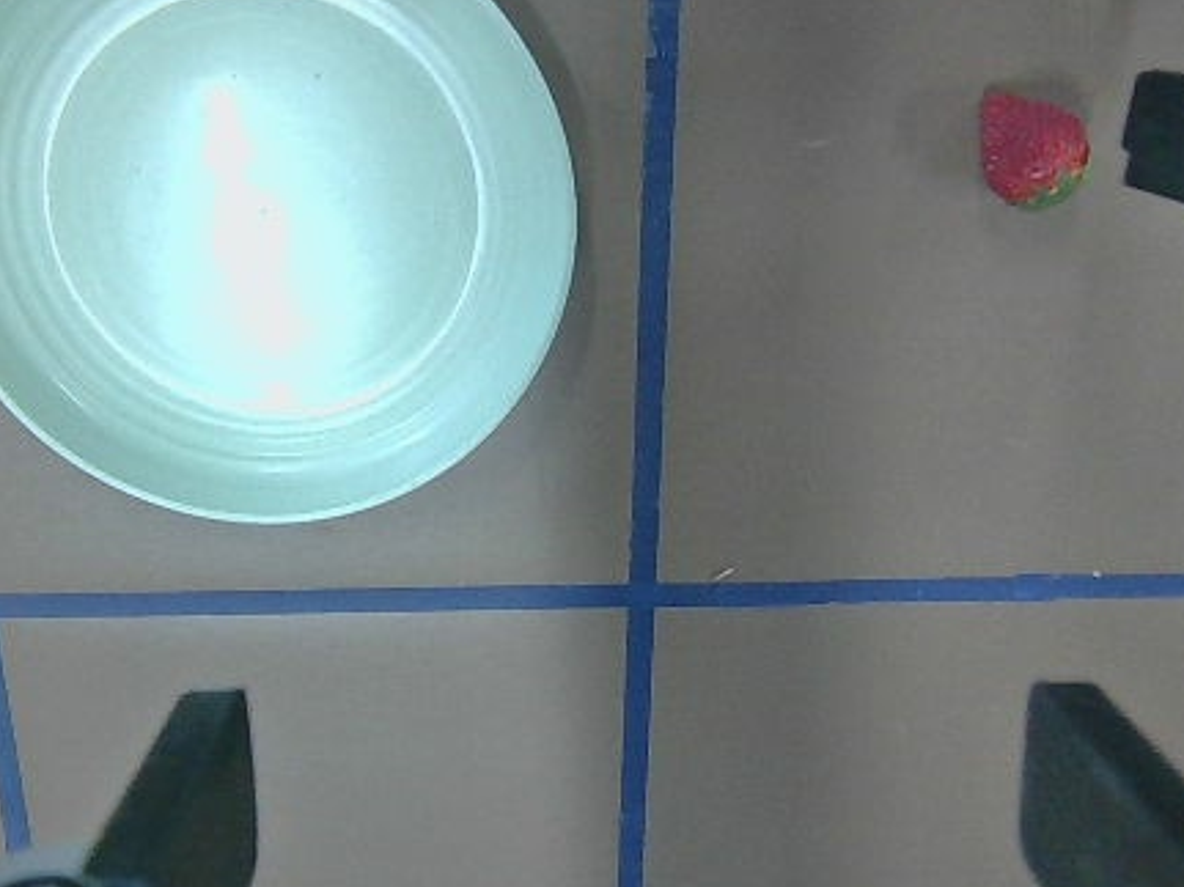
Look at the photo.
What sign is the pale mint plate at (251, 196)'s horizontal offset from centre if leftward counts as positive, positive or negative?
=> Positive
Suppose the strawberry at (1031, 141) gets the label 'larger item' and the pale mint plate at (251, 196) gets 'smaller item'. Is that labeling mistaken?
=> Yes
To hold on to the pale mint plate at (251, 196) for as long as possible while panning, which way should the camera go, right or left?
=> Left
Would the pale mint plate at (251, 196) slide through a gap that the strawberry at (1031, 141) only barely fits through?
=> No
